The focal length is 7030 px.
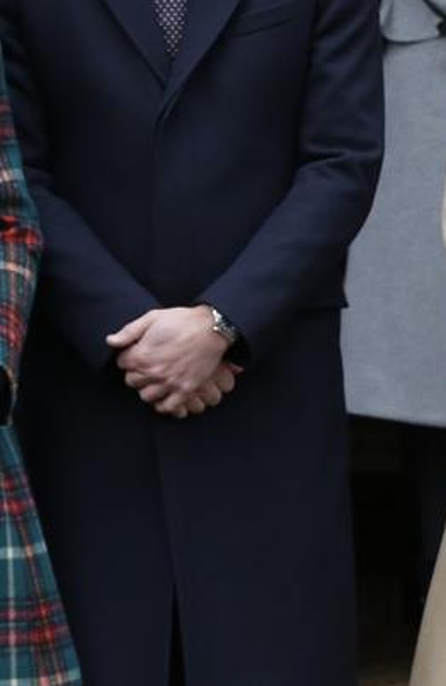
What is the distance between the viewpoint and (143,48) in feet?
32.7

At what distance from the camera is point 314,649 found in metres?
9.98

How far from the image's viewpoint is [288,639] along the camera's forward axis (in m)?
9.95

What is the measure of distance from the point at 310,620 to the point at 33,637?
58 centimetres

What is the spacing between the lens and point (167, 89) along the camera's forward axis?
994cm

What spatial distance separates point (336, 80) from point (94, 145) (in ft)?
1.17

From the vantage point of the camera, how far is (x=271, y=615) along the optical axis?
32.6 feet

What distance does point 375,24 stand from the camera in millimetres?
10256

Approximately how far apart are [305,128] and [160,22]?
26cm

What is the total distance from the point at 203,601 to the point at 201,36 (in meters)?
0.80

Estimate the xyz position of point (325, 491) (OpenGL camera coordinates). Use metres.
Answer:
(0.15, -0.21, -10.09)

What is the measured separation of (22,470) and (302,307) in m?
0.51

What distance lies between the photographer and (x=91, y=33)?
10008 mm

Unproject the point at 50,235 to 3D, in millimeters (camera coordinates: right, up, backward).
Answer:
(-243, 151, -9884)

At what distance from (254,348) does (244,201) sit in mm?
319

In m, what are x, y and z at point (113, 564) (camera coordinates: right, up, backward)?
(-0.15, -0.31, -9.92)

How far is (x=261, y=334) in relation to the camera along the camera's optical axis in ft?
32.0

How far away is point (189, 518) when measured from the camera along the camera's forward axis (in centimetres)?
988
